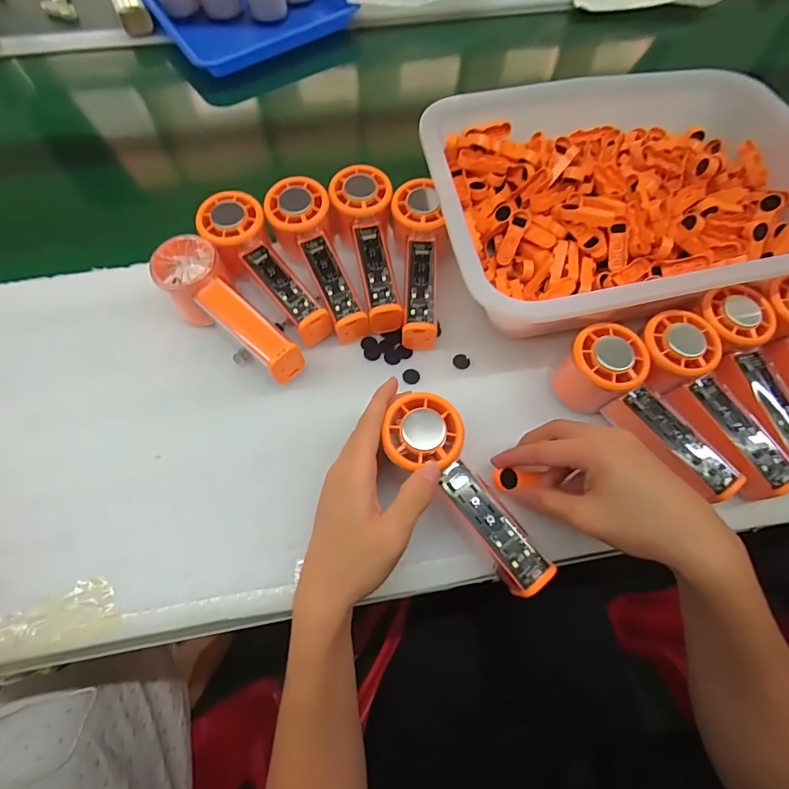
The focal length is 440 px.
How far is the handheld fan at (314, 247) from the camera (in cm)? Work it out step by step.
Opposite edges: (288, 177), (343, 343)
Actual size ≈ 16.0 cm
Size in pixels = √((343 − 288)² + (343 − 177)²) = 175 px
Distance = focal length × actual size / size in pixels = 440 × 16.0 / 175 = 40.2 cm
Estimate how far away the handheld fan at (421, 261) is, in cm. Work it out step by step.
Opposite edges: (413, 179), (427, 350)
Actual size ≈ 15.5 cm
Size in pixels = √((427 − 413)² + (350 − 179)²) = 172 px
Distance = focal length × actual size / size in pixels = 440 × 15.5 / 172 = 39.7 cm
